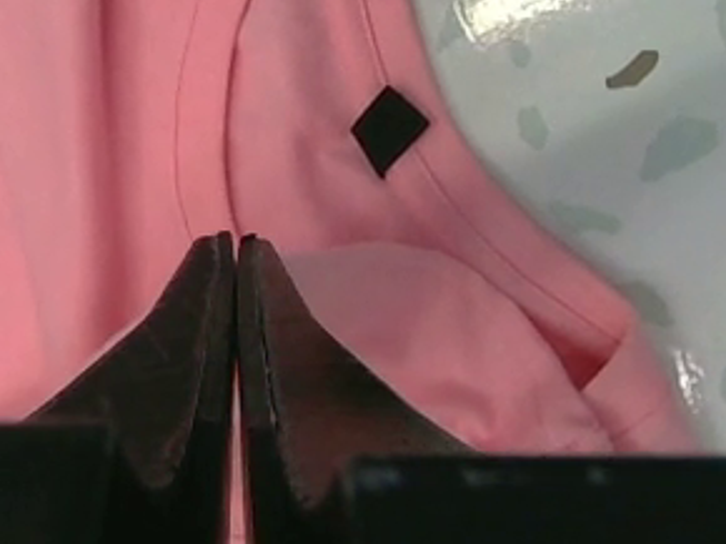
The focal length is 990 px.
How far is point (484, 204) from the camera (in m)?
0.262
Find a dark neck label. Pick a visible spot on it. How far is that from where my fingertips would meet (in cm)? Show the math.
Where the fingertips would meet: pixel (236, 264), depth: about 14.9 cm
Dark neck label: pixel (384, 129), depth: about 26.9 cm
Ahead = object depth - fingertip depth = 26.9 - 14.9 = 12.0 cm
Right of the fingertips: about 3.9 cm
Down from the fingertips: about -2.2 cm
Straight-line distance = sqrt(ahead^2 + right^2 + down^2) = sqrt(12.0^2 + 3.9^2 + (-2.2)^2) = 12.8 cm
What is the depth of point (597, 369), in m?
0.255
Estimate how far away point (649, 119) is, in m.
0.244
